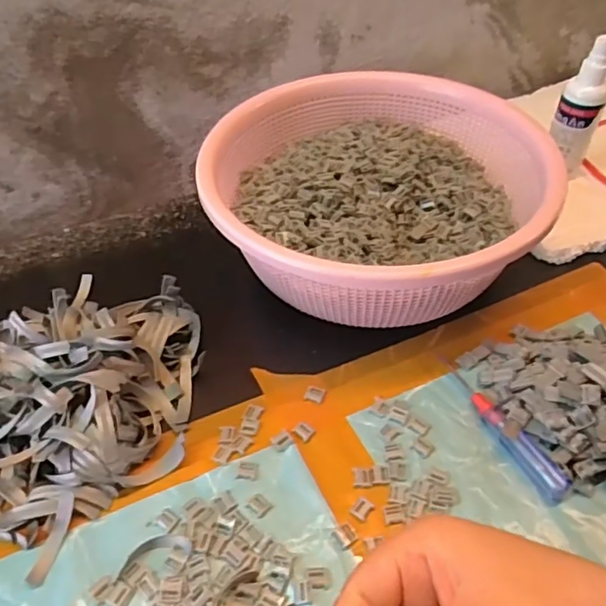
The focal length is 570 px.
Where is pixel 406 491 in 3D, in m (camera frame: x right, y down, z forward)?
(0.065, 0.119, 0.356)

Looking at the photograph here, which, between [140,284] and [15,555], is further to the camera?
[140,284]

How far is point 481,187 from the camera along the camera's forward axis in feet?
1.612

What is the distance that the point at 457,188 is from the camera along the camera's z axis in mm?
490

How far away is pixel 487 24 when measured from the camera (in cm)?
58.9

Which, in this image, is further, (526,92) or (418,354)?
(526,92)

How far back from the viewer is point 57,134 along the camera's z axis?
1.602 feet

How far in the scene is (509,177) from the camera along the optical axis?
1.608 feet

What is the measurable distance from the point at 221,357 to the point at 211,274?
0.083 m

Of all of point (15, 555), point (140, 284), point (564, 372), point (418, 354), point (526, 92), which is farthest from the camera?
point (526, 92)

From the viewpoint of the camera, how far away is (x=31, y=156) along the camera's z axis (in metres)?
0.486

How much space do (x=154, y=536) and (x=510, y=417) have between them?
238mm

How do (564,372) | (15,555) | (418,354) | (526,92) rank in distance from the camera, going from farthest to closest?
1. (526,92)
2. (418,354)
3. (564,372)
4. (15,555)

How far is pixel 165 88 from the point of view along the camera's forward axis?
49.7 cm

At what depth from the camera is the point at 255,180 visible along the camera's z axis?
0.490 m

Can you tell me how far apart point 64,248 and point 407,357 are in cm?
32.8

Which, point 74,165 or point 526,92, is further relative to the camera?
point 526,92

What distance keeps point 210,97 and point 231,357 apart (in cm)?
25.0

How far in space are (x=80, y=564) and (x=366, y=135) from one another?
0.405 m

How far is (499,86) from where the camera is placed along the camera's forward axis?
0.648 metres

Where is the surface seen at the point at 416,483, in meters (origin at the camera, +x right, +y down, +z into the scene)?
(0.072, 0.115, 0.361)

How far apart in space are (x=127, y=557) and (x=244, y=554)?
0.224ft

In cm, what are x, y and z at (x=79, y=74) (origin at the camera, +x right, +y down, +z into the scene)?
(-18.2, -18.7, 46.2)
